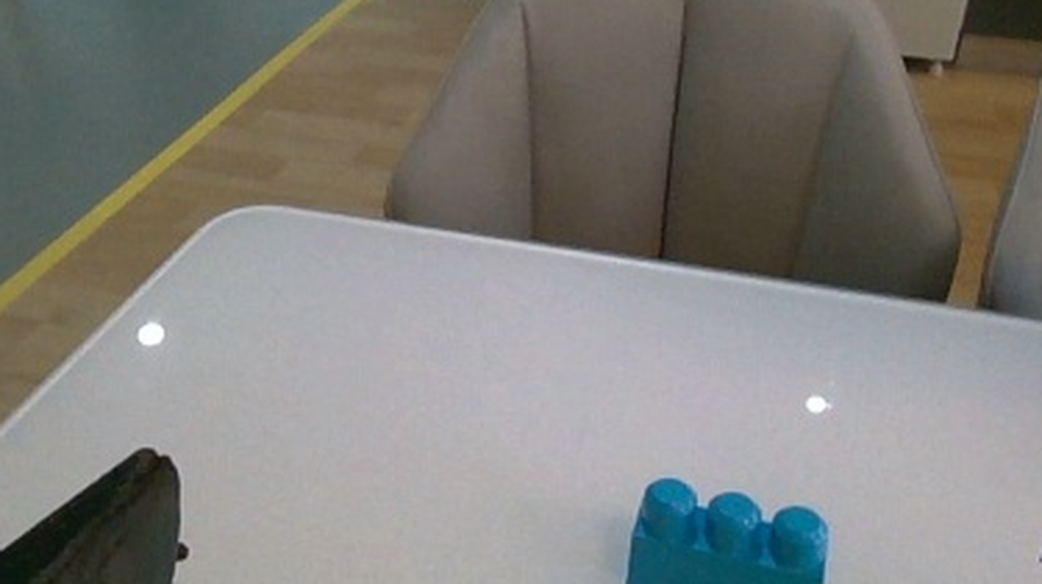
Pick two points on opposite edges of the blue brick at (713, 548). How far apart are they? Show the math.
Actual size: about 9.3 cm
Opposite edges: (634, 530), (823, 573)
Size in the image = sqrt((823 - 634)^2 + (573 - 530)^2) = 194 px
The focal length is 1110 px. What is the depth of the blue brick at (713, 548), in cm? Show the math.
Distance from the camera = focal length * actual size / size in the image = 1110 * 9.3 / 194 = 53.2 cm
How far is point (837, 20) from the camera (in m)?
0.875
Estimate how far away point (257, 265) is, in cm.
85.3
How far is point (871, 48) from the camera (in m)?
0.874
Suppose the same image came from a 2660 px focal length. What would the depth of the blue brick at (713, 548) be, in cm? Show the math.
Distance from the camera = focal length * actual size / size in the image = 2660 * 9.3 / 194 = 127.5 cm
